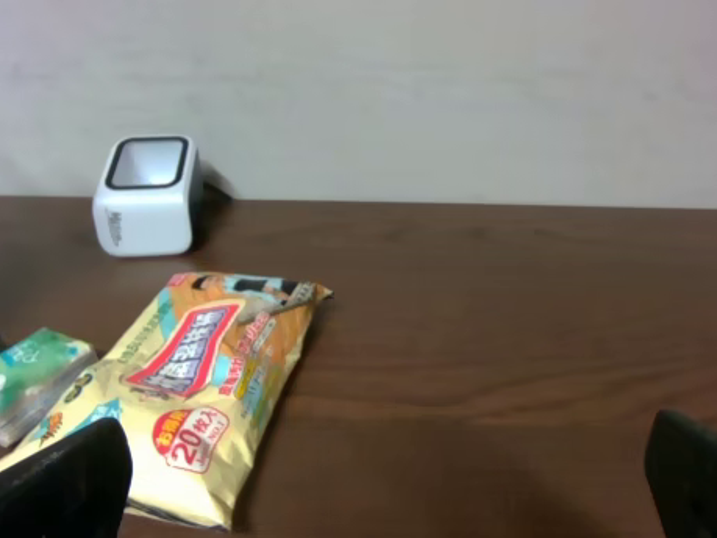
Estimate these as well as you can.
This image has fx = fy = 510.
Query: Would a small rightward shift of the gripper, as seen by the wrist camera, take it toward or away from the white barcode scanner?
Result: away from
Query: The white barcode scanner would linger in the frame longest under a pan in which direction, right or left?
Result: left
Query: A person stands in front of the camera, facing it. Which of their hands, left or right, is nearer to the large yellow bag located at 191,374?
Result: right
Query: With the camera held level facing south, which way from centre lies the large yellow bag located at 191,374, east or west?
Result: east
